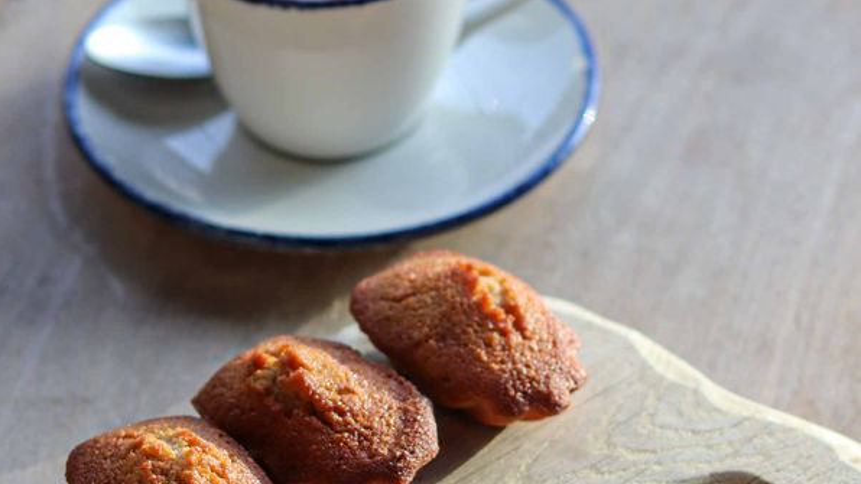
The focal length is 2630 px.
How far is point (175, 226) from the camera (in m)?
0.650
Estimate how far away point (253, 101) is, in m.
0.654
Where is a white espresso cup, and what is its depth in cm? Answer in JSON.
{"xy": [363, 35], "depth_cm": 63.5}
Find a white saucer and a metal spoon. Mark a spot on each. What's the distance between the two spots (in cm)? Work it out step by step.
White saucer: pixel (357, 198), depth ≈ 65.2 cm
Metal spoon: pixel (185, 48), depth ≈ 69.1 cm
Difference in the image plane ≈ 6.1 cm
Depth difference = 69.1 - 65.2 = 3.9 cm
Straight-line distance = sqrt(difference in the image plane^2 + depth difference^2) = sqrt(6.1^2 + 3.9^2) = 7.2 cm
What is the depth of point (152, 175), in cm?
65.6
